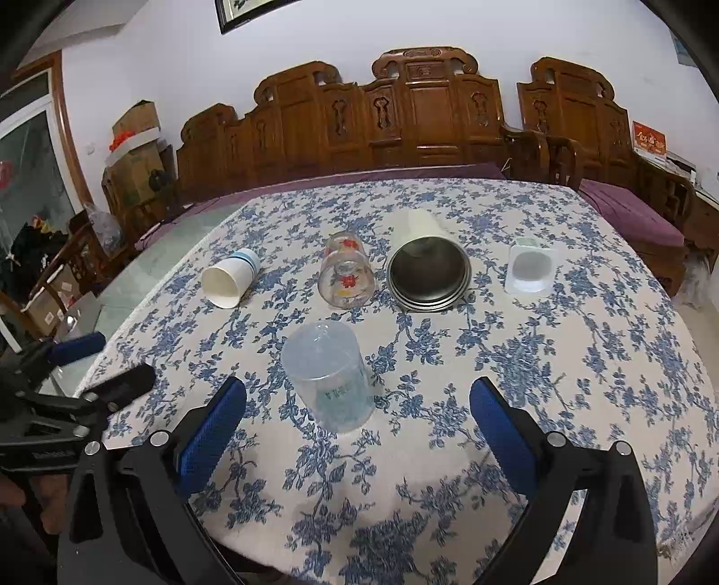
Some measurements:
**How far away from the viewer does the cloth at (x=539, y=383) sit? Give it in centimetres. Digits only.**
21.0

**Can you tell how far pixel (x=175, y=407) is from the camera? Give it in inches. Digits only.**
10.0

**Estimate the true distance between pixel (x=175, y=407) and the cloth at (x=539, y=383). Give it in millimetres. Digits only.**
387

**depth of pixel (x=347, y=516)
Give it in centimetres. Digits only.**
16.0

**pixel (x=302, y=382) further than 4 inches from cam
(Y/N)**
Y

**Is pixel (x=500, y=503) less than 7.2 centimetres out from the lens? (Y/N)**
N

